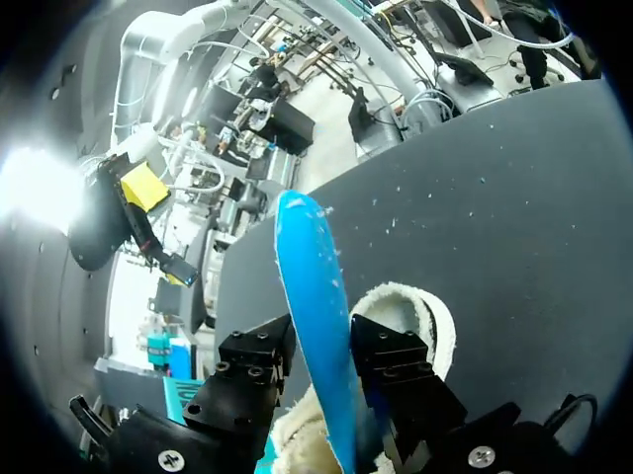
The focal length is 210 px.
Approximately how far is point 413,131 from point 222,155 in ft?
6.523

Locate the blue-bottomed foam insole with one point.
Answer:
(311,297)

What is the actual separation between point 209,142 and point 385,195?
2549 millimetres

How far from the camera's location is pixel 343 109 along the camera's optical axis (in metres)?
1.795

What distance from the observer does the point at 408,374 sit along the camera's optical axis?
0.067 meters

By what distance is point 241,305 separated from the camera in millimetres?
403

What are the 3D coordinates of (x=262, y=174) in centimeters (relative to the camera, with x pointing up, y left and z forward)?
(63.1, 55.1, 178.8)

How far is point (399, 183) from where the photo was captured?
7.95 inches

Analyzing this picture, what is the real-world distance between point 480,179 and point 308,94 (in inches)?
138.83

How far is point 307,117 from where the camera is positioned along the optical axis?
2066mm

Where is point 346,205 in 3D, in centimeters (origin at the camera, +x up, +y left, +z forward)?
(4.6, -2.9, 25.2)

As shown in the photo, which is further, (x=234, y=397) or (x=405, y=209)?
(x=405, y=209)

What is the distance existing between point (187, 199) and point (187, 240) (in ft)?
4.530

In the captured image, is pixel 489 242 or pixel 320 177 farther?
pixel 320 177

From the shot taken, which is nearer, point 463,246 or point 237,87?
point 463,246

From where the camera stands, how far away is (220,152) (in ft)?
6.554

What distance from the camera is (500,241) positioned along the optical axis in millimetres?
114

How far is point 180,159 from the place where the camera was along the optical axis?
4.393 ft
